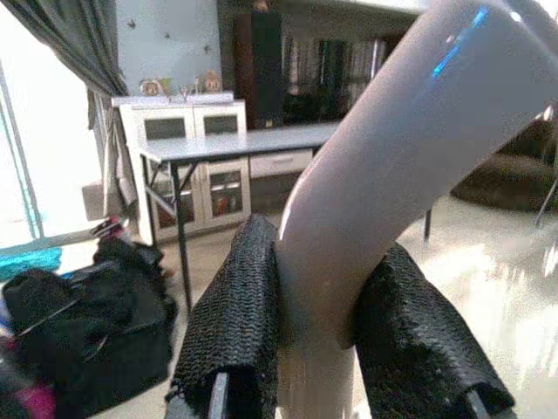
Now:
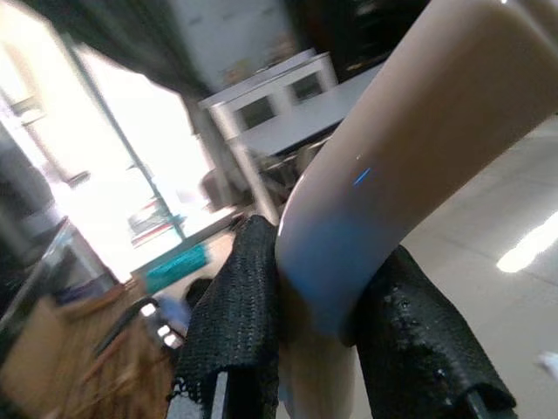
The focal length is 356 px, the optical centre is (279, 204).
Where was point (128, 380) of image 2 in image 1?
out of view
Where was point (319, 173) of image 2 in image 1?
moved
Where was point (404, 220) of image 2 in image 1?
on the gripper
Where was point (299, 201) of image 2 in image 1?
moved
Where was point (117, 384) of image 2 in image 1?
out of view
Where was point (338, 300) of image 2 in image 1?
on the gripper
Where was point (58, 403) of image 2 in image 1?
out of view
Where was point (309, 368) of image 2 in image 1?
on the gripper
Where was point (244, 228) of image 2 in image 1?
on the gripper
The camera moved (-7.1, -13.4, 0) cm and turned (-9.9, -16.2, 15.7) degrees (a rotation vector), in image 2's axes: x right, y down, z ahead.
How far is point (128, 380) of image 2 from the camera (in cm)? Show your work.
In image 1: out of view, so can't triangulate
Depth ≈ 90.1 cm
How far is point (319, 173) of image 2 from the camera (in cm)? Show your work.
In image 1: it moved, so can't triangulate
Depth ≈ 6.6 cm
